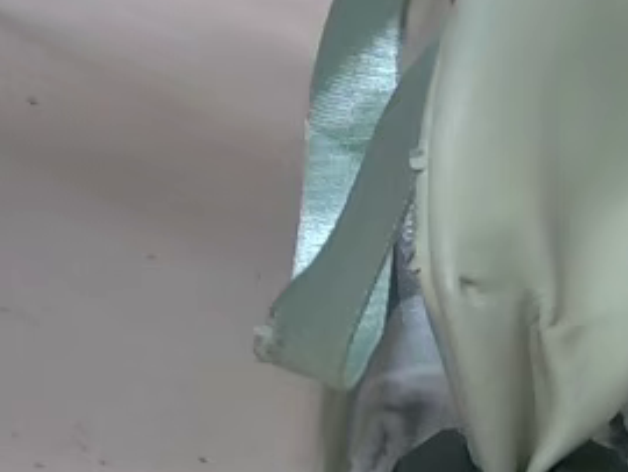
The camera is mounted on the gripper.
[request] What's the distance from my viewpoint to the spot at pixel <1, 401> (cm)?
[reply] 22.4 cm.
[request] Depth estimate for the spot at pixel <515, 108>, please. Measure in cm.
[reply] It's about 9.7 cm away.
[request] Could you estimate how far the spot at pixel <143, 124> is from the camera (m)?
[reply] Its depth is about 0.306 m.
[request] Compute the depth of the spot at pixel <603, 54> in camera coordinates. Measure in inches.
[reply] Roughly 4.1 in from the viewpoint.
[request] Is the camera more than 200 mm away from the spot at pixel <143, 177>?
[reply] Yep.
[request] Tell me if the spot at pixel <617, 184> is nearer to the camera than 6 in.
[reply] Yep.
